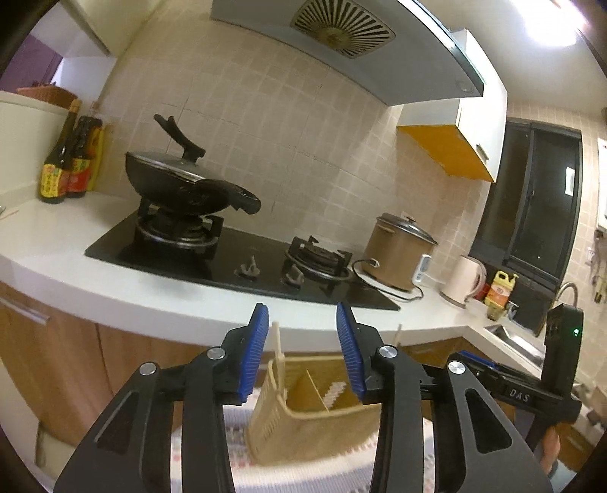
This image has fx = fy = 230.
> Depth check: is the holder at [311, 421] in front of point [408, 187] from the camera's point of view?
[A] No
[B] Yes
B
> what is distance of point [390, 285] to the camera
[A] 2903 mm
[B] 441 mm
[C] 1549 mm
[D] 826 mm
D
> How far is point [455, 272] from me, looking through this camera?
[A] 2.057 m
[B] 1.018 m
B
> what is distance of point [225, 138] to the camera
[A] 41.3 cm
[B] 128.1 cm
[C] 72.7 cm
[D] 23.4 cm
C
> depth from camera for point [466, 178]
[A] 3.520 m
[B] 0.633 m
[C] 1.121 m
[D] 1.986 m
C
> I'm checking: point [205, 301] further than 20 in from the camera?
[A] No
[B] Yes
A
